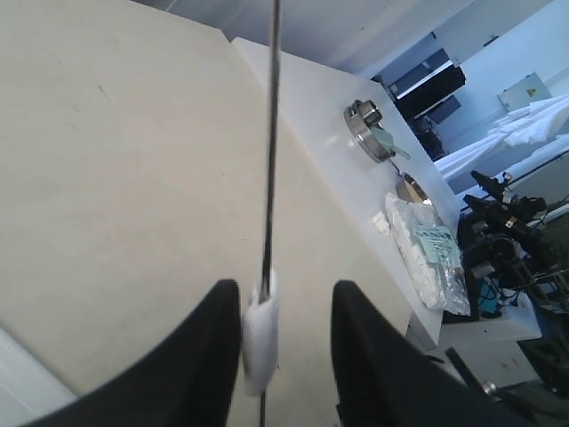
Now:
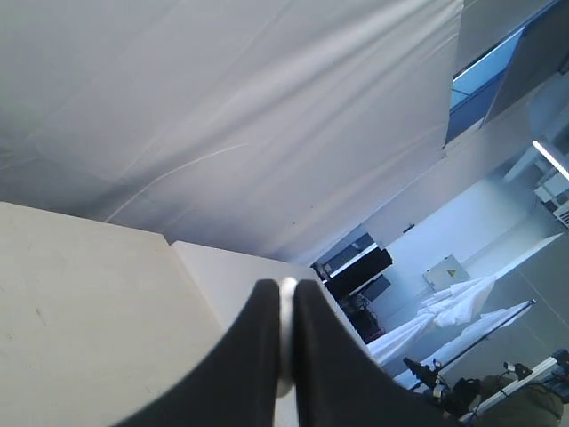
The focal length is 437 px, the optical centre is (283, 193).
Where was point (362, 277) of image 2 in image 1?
[430, 100]
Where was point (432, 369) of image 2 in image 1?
[501, 182]
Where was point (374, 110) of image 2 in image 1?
out of view
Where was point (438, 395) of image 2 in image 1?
[508, 201]
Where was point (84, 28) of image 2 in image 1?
out of view
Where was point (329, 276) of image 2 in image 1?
[396, 97]
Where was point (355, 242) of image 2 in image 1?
[426, 60]
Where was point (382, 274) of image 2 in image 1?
[453, 95]
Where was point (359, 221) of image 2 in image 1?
[437, 28]
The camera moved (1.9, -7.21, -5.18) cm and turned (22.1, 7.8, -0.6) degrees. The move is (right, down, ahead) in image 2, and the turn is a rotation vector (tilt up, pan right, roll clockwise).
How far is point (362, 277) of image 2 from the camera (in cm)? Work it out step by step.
In image 1: (430, 100)
Lens distortion: small
Corrected for the turn = (430, 100) rotated by (-22.1, -7.8, 0.6) degrees = (365, 272)
Parallax in y = 272 - 277 = -5 px, too small to triangulate
Depth by eye ~ 542.7 cm
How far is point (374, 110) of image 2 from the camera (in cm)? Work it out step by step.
In image 1: out of view, so can't triangulate
Depth by eye ~ 140.9 cm
